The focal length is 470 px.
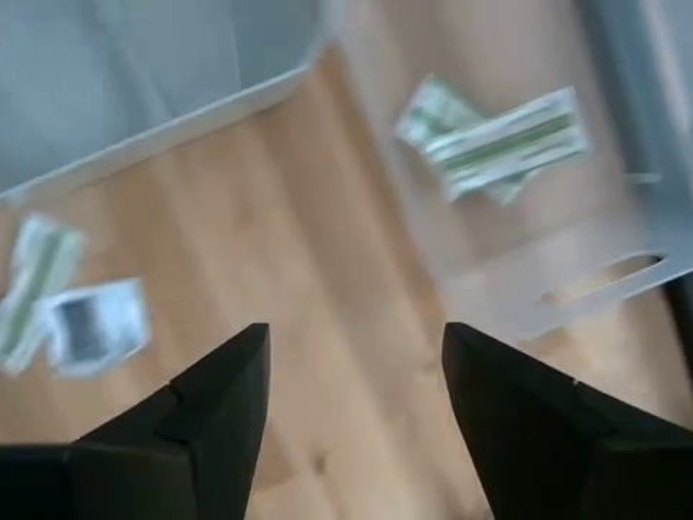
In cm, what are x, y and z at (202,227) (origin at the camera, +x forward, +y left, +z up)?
(25.4, 7.9, 1.8)

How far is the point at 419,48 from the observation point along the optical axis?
25.1 cm

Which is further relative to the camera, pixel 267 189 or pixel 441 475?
pixel 441 475

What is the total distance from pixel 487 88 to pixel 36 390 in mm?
307

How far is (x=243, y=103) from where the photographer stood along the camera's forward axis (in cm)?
23.8

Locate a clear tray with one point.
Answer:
(599,217)

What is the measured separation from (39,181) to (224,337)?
0.131 meters

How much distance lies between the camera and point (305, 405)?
27.7 cm

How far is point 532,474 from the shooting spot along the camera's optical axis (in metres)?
0.072

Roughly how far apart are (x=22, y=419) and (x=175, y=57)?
225mm

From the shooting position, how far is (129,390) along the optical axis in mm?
264

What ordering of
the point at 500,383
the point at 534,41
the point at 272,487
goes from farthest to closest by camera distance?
the point at 272,487, the point at 534,41, the point at 500,383

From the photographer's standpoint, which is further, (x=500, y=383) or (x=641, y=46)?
(x=641, y=46)

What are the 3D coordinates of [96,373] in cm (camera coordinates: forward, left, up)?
(26.1, 14.5, -6.6)

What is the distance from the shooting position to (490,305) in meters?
0.278

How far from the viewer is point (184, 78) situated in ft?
0.778

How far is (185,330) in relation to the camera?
262 millimetres
